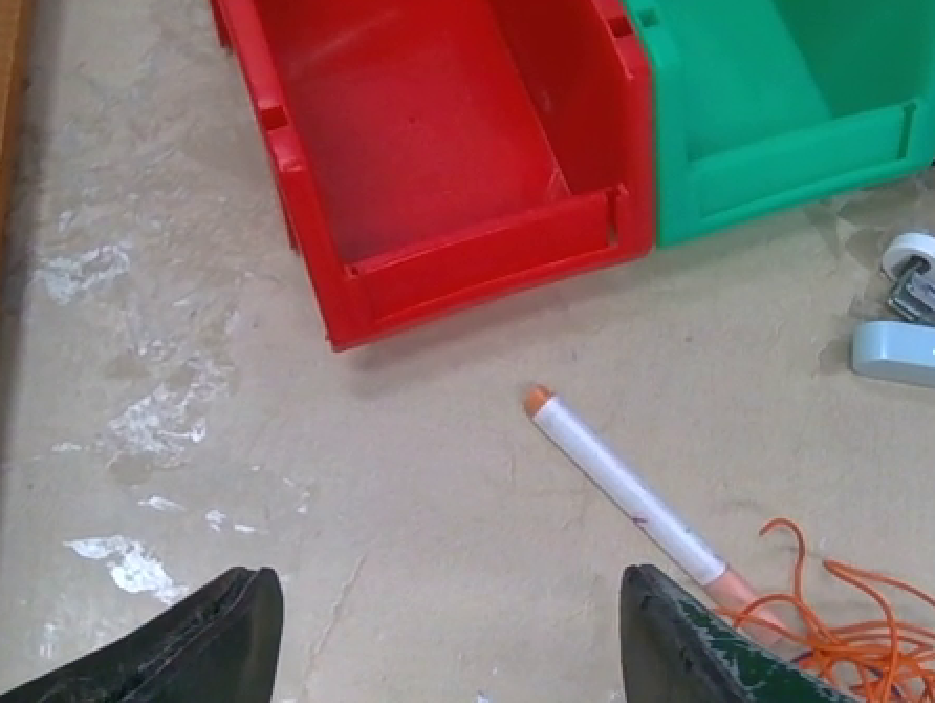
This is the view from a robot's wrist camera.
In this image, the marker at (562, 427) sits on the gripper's right.
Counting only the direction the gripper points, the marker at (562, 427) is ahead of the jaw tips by fourteen centimetres.
